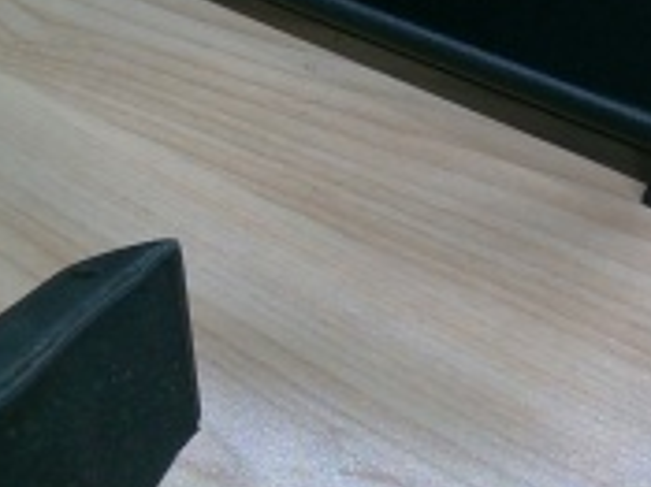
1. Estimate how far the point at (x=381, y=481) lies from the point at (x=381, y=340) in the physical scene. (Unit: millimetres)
32 mm
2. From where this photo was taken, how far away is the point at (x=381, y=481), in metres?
0.163 m
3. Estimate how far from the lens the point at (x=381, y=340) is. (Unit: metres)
0.182 m
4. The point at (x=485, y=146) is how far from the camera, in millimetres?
214 mm
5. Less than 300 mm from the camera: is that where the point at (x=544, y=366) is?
yes
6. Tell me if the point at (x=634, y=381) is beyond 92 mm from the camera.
yes
